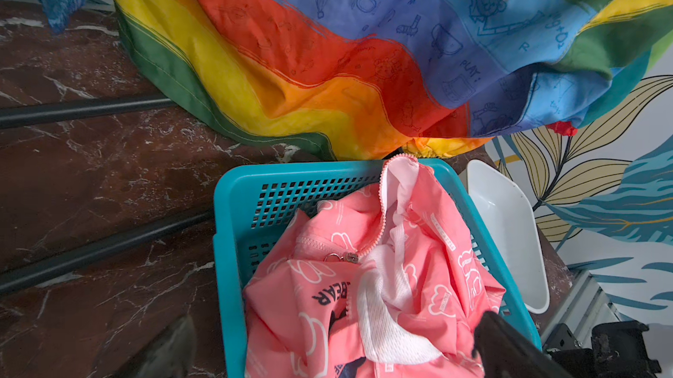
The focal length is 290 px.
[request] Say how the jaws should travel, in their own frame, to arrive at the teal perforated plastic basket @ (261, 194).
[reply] The fingertips will meet the teal perforated plastic basket @ (261, 194) after a gripper-frame move of 7.9 cm to the left, 7.7 cm down and 19.4 cm forward.
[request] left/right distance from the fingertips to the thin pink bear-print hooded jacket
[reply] Roughly 2.6 cm to the right for the thin pink bear-print hooded jacket.
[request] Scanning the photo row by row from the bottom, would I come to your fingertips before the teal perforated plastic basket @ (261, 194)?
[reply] Yes.
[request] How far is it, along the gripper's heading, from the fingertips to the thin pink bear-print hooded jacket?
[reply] Around 8.3 cm forward.
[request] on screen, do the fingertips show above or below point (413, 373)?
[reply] In the picture, the fingertips are above point (413, 373).
